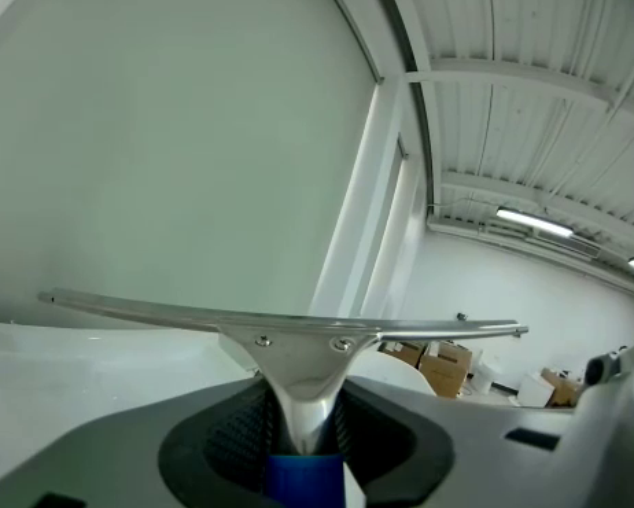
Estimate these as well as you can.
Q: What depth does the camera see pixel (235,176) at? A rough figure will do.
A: approximately 25 inches
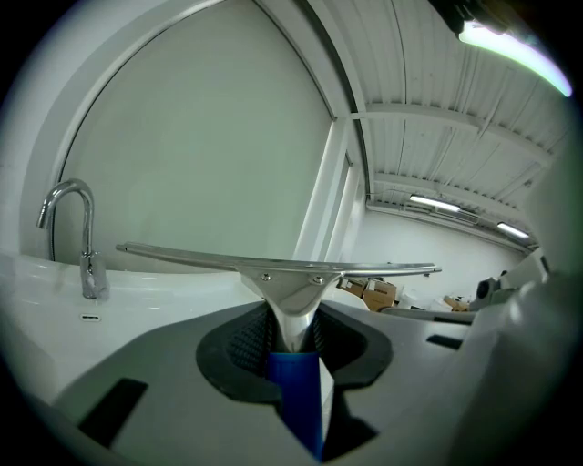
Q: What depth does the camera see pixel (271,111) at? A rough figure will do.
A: approximately 28 inches
